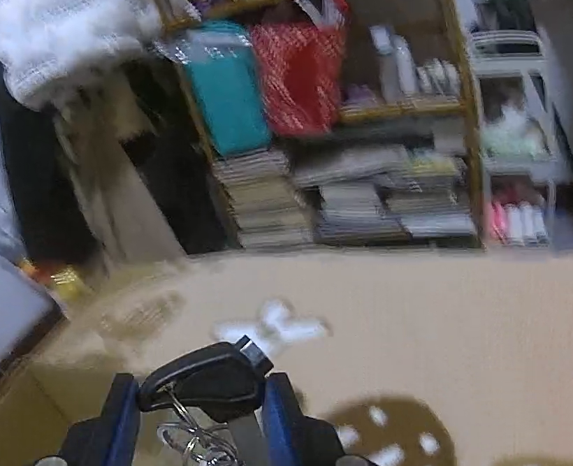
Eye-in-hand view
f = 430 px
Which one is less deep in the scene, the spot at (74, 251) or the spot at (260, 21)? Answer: spot at (260, 21)
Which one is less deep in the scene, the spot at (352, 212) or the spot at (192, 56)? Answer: spot at (192, 56)
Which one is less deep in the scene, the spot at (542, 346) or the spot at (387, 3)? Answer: spot at (542, 346)
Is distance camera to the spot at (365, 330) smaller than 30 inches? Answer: Yes.
